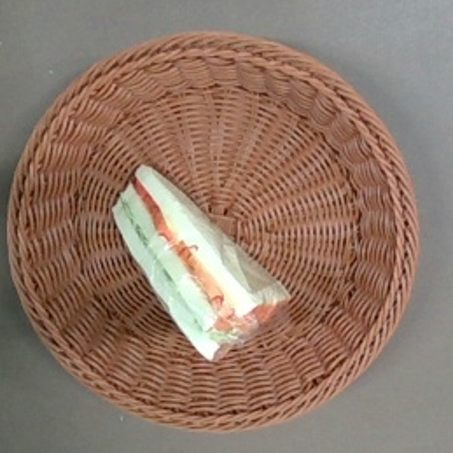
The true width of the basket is thirty centimetres.
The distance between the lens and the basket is fifty-two centimetres.
